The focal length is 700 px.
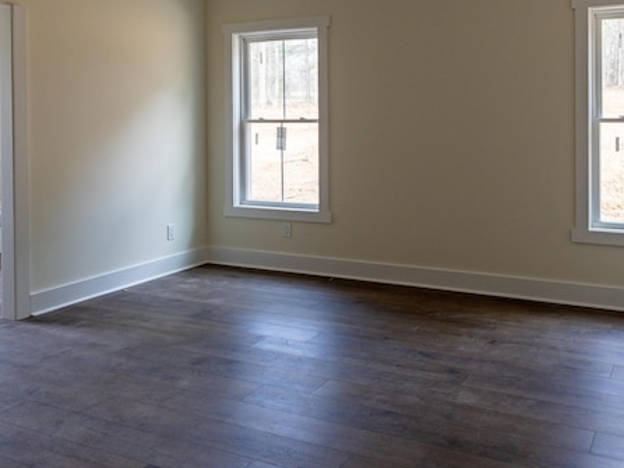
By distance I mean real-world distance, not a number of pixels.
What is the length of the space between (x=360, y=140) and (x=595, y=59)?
1.83m

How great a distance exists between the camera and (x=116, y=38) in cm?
529

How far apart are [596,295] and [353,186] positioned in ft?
6.65

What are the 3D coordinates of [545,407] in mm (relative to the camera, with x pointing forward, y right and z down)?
(3091, 1031, 766)

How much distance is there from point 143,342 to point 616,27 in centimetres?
367

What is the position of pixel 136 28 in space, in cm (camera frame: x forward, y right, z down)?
(548, -136, -159)

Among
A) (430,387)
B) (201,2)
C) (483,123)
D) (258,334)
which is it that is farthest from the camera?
(201,2)

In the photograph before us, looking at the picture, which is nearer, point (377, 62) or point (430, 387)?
point (430, 387)

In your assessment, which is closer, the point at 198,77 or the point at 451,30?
the point at 451,30

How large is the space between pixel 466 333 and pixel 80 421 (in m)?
2.29

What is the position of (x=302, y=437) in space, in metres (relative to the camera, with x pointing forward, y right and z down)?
(2.81, -0.04, 0.81)

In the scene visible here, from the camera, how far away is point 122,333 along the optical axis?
14.2 feet

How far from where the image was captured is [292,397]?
324 cm

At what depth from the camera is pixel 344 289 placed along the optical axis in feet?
17.7

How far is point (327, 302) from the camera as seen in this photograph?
16.5ft

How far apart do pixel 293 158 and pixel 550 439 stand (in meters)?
3.75

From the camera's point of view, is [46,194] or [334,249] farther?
[334,249]

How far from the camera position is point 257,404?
10.4 feet

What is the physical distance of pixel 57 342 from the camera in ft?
13.6

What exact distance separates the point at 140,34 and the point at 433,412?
3.88 m

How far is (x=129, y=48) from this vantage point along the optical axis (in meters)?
5.43

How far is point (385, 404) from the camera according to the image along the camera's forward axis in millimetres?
3151

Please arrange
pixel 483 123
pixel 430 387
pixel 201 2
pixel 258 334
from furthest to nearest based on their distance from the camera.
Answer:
pixel 201 2
pixel 483 123
pixel 258 334
pixel 430 387
